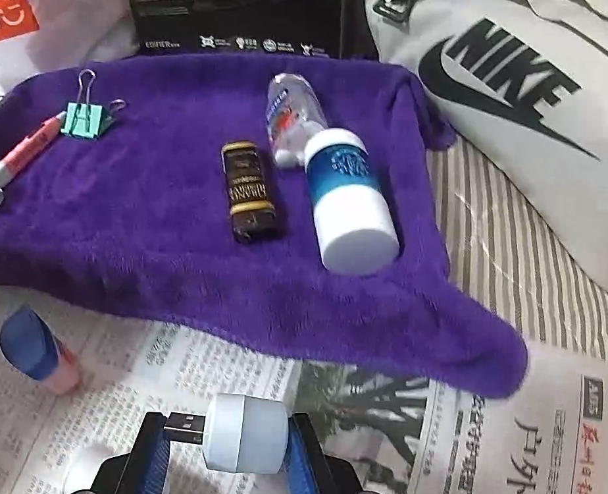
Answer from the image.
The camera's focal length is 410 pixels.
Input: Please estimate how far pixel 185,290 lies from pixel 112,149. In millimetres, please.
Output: About 161 mm.
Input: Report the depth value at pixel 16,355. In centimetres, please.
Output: About 12.8 cm.
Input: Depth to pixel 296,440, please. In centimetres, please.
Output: About 10.0 cm.
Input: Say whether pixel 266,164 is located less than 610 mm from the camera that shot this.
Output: Yes.
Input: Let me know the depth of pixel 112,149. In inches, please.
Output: About 10.3 in.
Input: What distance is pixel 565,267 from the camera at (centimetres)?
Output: About 22.0 cm.
